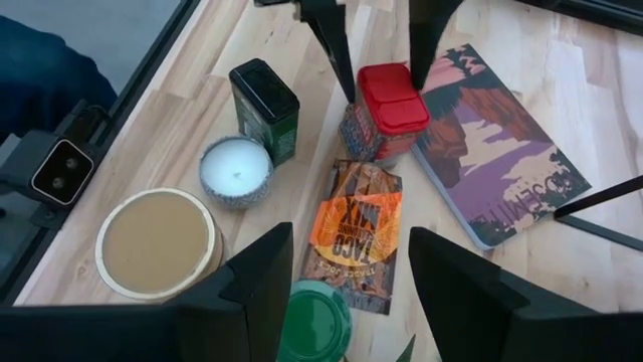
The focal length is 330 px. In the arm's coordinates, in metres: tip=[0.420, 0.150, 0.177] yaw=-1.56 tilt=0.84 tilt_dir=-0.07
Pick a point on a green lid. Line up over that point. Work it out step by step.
Green lid: at (313, 324)
Spot straight below the gripper: (329, 280)
Error right in the image ≈ -0.009 m
Error up in the image ≈ -0.022 m
Image right, in the arm's axes = (cos(yaw), sin(yaw)) = (cos(-1.56), sin(-1.56)) = (0.011, -1.000)
Image up, in the arm's axes = (-sin(yaw), cos(yaw)) = (1.000, 0.011)
Move = error right · image right + error up · image up = -0.009 · (0.011, -1.000) + (-0.022) · (1.000, 0.011) = (-0.022, 0.009) m
Target = tip + move = (0.420, 0.150) + (-0.022, 0.009) = (0.398, 0.159) m
Length of the move = √((-0.022)² + 0.009²) = 0.024 m
Lined up already (within 0.02 m)? 0.024 ≥ 0.02, so no
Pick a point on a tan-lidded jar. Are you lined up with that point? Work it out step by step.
Tan-lidded jar: at (156, 246)
Spot straight below the gripper: (329, 280)
Error right in the image ≈ -0.092 m
Error up in the image ≈ 0.013 m
Image right, in the arm's axes = (cos(yaw), sin(yaw)) = (cos(-1.56), sin(-1.56)) = (0.011, -1.000)
Image up, in the arm's axes = (-sin(yaw), cos(yaw)) = (1.000, 0.011)
Move = error right · image right + error up · image up = -0.092 · (0.011, -1.000) + 0.013 · (1.000, 0.011) = (0.012, 0.092) m
Target = tip + move = (0.420, 0.150) + (0.012, 0.092) = (0.432, 0.242) m
Length of the move = √(0.012² + 0.092²) = 0.093 m
Lined up (within 0.02 m)? 0.093 ≥ 0.02, so no
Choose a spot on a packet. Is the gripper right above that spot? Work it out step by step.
Packet: at (358, 231)
Spot straight below the gripper: (329, 280)
Error right in the image ≈ 0.035 m
Error up in the image ≈ 0.061 m
Image right, in the arm's axes = (cos(yaw), sin(yaw)) = (cos(-1.56), sin(-1.56)) = (0.011, -1.000)
Image up, in the arm's axes = (-sin(yaw), cos(yaw)) = (1.000, 0.011)
Move = error right · image right + error up · image up = 0.035 · (0.011, -1.000) + 0.061 · (1.000, 0.011) = (0.061, -0.034) m
Target = tip + move = (0.420, 0.150) + (0.061, -0.034) = (0.481, 0.116) m
Length of the move = √(0.061² + (-0.034)²) = 0.070 m
Lined up (within 0.02 m)? 0.070 ≥ 0.02, so no
